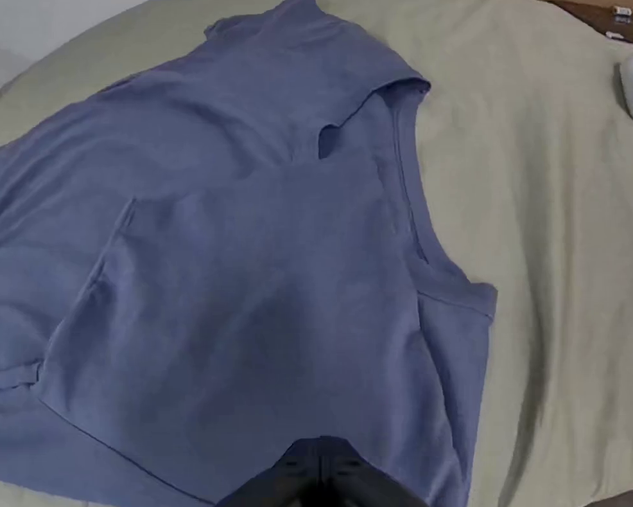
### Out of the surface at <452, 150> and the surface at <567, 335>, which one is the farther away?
The surface at <452, 150>.

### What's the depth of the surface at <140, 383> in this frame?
7.2 inches.

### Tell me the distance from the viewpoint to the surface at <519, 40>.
12.9 inches.

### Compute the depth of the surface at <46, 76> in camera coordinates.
25.9 inches.

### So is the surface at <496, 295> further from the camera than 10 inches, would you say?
No.

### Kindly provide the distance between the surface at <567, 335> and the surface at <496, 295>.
1.7 inches.

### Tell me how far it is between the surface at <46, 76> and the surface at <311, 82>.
30.7 inches.

